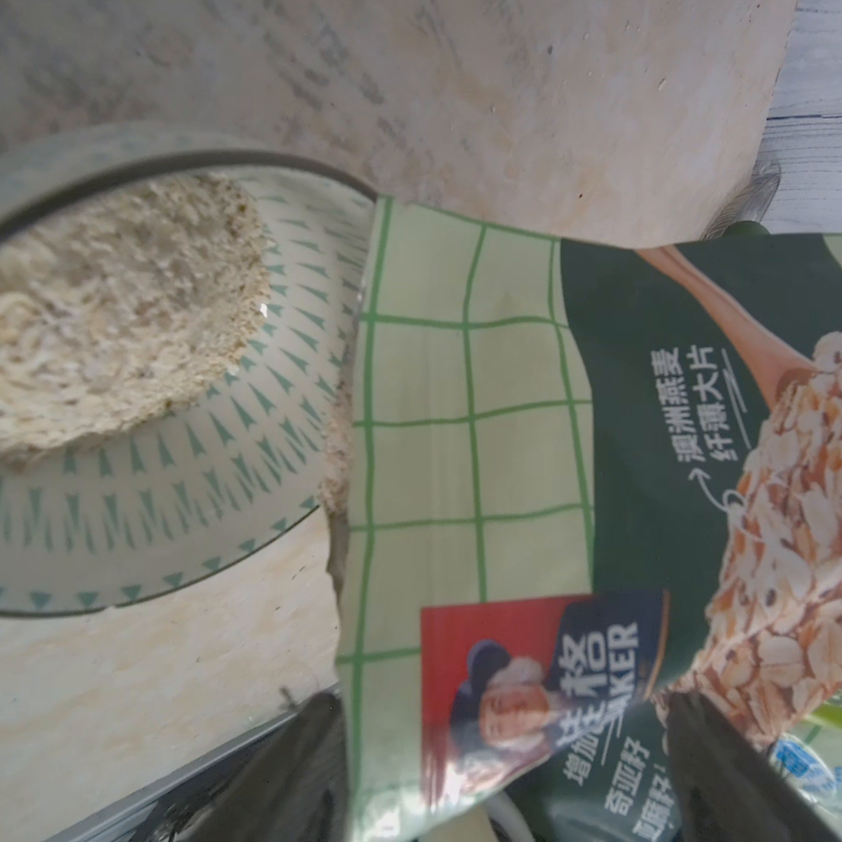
how far do the fingers have to go forward to get to the oat bag at column 673, row 467
Answer in millimetres. 24 millimetres
What is the current distance between the fingertips and the small round white patterned bowl at column 96, row 529? Answer in millimetres. 119 millimetres
In the wrist camera image, what side-to-side and up-down translation aligns the tool tip with the oat bag at column 673, row 467? Answer in millimetres. right by 36 millimetres, up by 35 millimetres
